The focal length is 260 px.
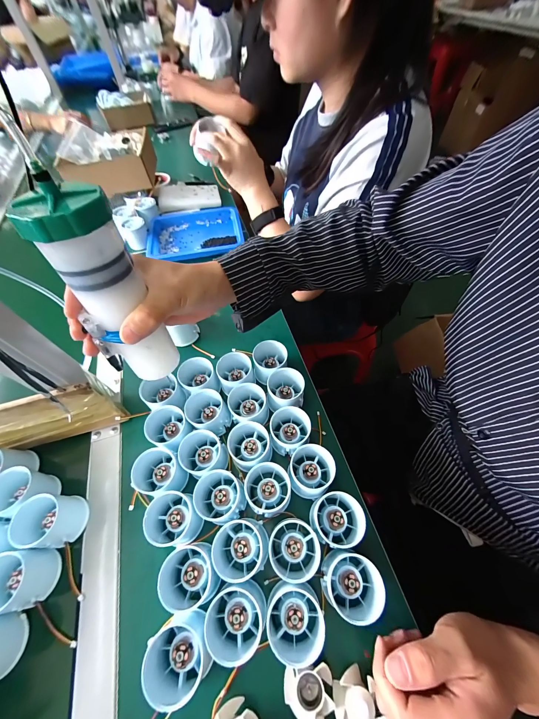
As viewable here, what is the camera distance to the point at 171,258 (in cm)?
58.6

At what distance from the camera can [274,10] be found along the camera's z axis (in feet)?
1.223

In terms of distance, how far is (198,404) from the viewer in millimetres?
383

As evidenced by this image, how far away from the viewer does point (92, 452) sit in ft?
1.238

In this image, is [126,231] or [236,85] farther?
[236,85]

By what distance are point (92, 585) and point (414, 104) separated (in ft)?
2.514

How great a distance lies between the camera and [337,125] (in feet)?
1.403

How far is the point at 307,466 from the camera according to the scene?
12.75 inches

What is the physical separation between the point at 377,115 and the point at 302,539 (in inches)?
22.75

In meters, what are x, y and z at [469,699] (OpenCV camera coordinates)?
(0.142, 0.241, 0.187)

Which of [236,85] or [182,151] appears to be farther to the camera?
[236,85]

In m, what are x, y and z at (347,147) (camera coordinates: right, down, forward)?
(0.122, -0.328, 0.409)

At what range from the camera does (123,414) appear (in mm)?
379

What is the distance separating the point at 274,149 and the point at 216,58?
1.147m

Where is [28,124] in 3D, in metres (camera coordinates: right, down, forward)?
(-0.944, -0.918, 1.032)

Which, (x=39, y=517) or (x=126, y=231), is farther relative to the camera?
(x=126, y=231)

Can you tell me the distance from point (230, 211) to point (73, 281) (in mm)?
588

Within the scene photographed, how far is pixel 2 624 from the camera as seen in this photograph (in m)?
0.270

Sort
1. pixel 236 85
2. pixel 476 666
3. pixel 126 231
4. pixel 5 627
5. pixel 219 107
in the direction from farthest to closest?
1. pixel 236 85
2. pixel 219 107
3. pixel 126 231
4. pixel 5 627
5. pixel 476 666

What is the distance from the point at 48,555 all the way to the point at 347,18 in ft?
2.525

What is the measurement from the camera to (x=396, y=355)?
3.755ft

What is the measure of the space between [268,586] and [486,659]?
0.617ft

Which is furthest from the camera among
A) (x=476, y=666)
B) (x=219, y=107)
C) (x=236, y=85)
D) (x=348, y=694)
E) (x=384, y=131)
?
(x=236, y=85)
